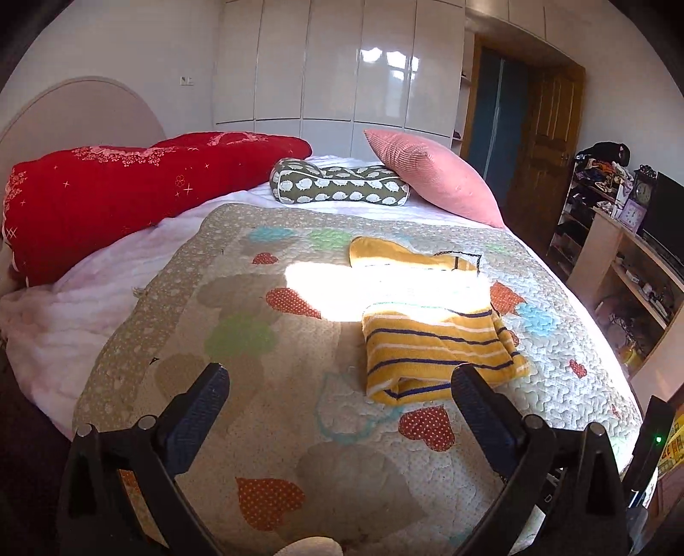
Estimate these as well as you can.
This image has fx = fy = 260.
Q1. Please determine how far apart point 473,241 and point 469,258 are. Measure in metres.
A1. About 0.122 metres apart.

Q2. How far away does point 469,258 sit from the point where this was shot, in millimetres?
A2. 516 millimetres or so.

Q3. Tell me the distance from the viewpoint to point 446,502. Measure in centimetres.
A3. Depth: 16.4 centimetres.

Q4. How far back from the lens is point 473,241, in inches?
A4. It's about 23.8 inches away.

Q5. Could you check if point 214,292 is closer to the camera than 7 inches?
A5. No.

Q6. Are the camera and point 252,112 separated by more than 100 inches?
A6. No.

